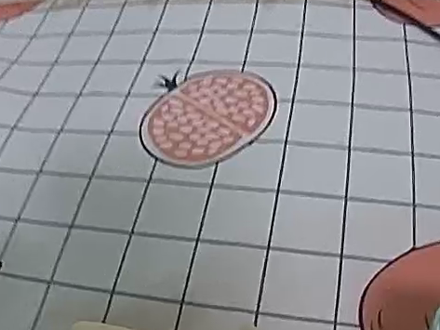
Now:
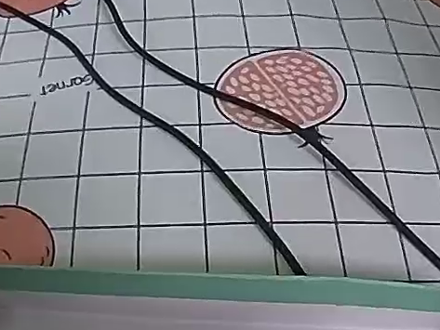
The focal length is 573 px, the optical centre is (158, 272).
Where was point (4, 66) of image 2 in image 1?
[418, 77]
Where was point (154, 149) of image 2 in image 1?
out of view
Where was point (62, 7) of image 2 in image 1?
out of view
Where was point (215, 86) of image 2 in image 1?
out of view
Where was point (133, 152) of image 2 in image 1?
out of view
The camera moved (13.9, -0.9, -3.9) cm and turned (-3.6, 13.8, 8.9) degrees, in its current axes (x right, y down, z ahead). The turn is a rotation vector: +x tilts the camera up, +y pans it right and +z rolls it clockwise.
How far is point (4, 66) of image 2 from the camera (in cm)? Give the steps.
Same point in image 1: (418, 77)
Lens distortion: too large to triangulate
Depth by eye ≈ 30.9 cm
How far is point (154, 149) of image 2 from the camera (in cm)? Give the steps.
Same point in image 1: out of view, so can't triangulate
Depth by eye ≈ 26.9 cm
